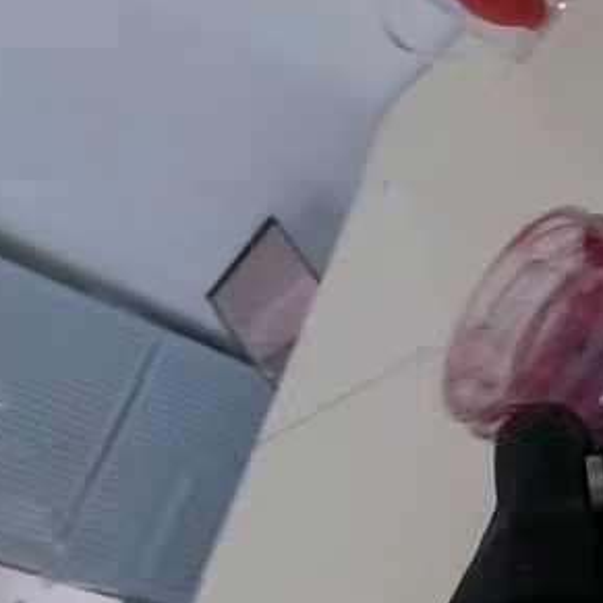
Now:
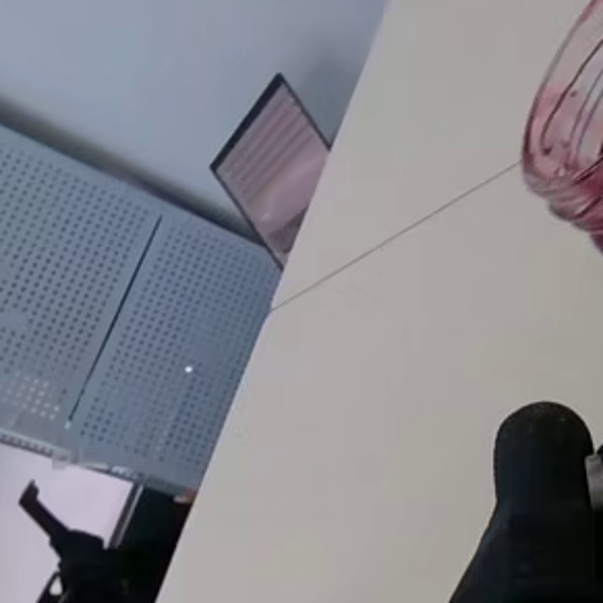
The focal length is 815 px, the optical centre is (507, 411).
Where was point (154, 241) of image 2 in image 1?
[149, 366]
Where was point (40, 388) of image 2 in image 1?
[33, 511]
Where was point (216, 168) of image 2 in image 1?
[211, 297]
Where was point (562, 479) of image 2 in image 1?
on the gripper
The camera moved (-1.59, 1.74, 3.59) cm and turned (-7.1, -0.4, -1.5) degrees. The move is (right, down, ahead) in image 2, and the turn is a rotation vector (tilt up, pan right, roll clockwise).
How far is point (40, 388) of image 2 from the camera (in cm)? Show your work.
Match in image 1: (33, 511)
Lens distortion: too large to triangulate
Depth ~ 137.8 cm
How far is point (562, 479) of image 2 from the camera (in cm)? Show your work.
Match in image 1: it moves with the camera, so can't triangulate
Depth ~ 8.4 cm
